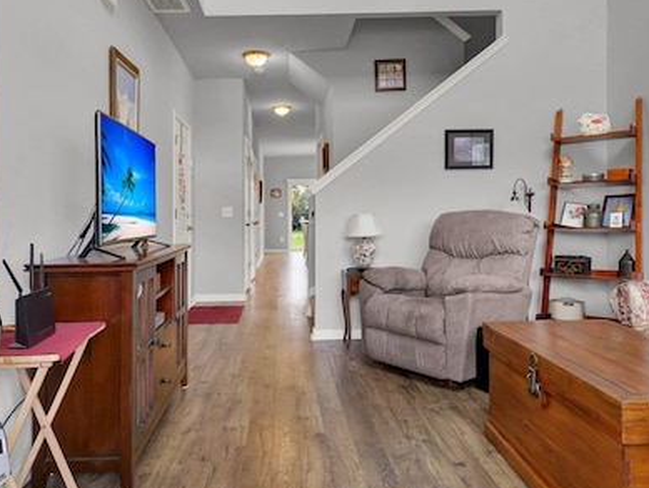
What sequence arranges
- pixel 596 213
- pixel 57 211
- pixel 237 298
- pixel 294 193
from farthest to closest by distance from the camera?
pixel 294 193, pixel 237 298, pixel 596 213, pixel 57 211

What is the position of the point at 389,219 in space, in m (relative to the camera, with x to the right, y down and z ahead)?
(0.52, -0.21, 4.47)

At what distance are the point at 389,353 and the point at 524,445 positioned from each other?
1.38 meters

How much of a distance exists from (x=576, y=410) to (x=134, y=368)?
1555 millimetres

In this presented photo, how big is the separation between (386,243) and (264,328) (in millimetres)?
1412

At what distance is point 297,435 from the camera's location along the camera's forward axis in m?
2.57

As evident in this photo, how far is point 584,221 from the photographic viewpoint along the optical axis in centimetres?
426

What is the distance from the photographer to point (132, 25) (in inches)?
141

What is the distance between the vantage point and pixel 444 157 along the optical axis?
445 cm

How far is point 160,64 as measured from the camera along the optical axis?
4436mm

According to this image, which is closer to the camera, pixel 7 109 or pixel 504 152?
pixel 7 109

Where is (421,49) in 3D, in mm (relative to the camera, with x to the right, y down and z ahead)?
(978, -2003, 5521)

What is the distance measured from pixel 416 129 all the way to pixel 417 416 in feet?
7.99

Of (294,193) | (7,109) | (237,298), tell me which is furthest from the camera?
(294,193)

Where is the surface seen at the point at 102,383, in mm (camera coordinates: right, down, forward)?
(-851, 531, 1991)

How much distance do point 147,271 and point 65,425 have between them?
67 cm

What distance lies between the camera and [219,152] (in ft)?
21.0

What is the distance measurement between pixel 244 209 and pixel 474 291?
3961 millimetres

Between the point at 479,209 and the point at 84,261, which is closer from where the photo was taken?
the point at 84,261

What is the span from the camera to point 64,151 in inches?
95.8

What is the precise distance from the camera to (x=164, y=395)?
2.58m

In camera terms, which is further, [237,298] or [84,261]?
[237,298]

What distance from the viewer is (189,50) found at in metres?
5.14
